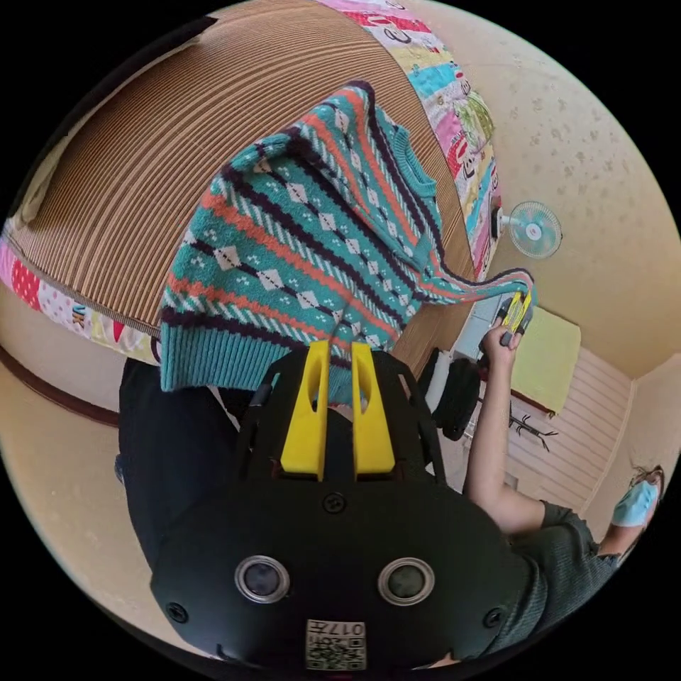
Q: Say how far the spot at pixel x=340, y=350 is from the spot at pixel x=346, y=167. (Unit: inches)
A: 13.8
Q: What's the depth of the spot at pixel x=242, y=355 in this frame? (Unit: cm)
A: 29.6
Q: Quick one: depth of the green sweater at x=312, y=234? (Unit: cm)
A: 30.0
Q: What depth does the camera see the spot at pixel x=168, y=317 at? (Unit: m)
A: 0.186
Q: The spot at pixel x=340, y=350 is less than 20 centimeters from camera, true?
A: No.
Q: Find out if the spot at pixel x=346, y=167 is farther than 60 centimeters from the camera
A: No.
